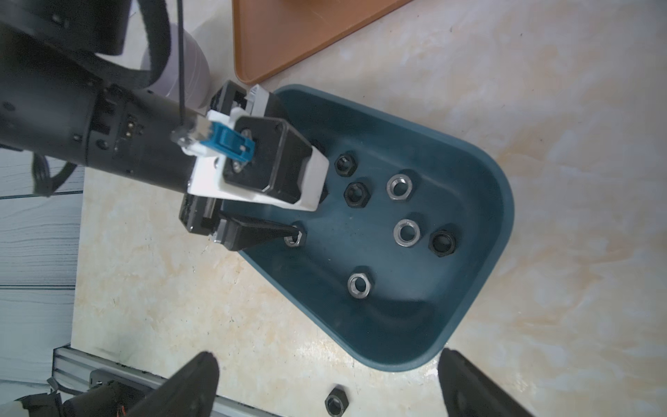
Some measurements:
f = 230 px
Find: distance between gripper tips and the black nut located at <357, 194>.
A. 0.657 m B. 0.086 m C. 0.169 m D. 0.333 m
C
Work out whether, in its camera frame, the gripper shifts up or down to point straight at the silver metal nut located at <399, 178>.
A. up B. down
A
sideways move needed to align with the silver metal nut located at <399, 178>?
A. left 0.065 m B. right 0.065 m
B
